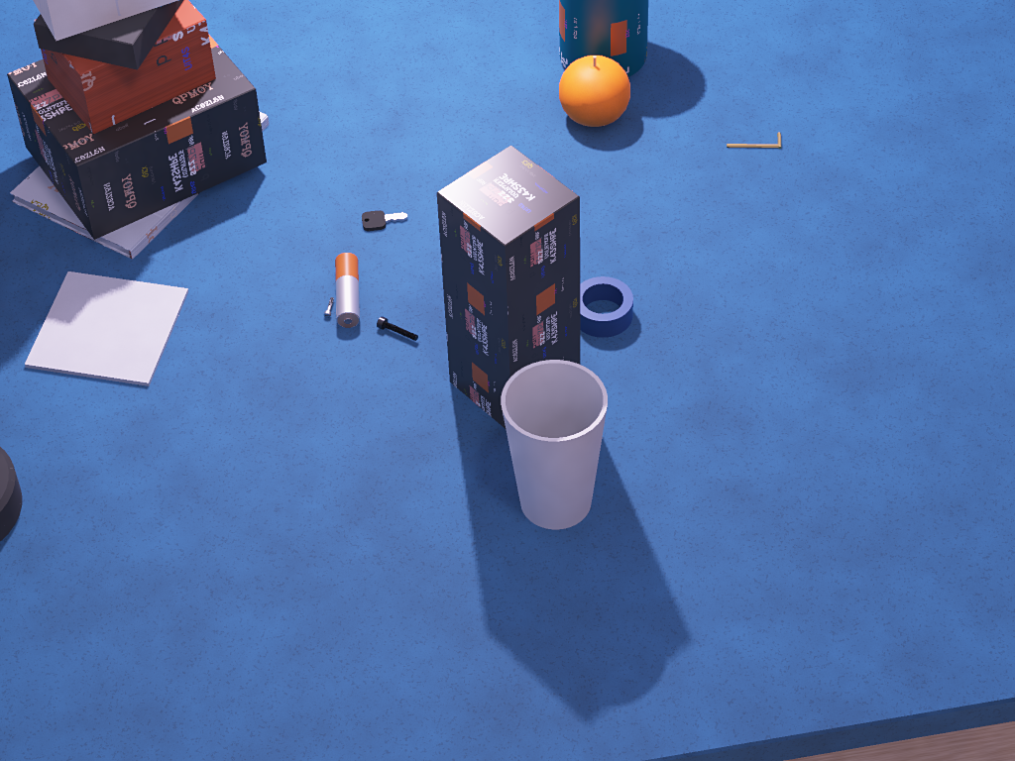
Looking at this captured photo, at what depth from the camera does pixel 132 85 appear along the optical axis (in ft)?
5.824

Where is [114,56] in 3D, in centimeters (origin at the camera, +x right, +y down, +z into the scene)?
(-30.1, -24.8, 173.5)

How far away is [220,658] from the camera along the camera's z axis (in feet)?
5.157

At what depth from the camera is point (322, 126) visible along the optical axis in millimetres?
1921

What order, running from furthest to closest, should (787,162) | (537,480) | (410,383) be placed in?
(787,162) > (410,383) > (537,480)

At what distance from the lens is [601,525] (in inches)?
64.49

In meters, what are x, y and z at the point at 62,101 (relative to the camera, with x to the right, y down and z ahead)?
(-0.355, -0.223, 1.811)

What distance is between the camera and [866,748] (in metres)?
2.560

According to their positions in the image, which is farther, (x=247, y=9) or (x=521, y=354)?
(x=247, y=9)

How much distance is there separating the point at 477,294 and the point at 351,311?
0.175m

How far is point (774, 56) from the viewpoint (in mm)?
1963

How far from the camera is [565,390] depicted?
1606 mm

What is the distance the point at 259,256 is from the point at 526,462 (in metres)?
0.363

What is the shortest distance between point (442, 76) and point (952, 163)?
440 millimetres

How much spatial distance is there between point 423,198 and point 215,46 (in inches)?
8.27

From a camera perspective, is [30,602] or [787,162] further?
[787,162]

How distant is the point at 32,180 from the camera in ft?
6.142
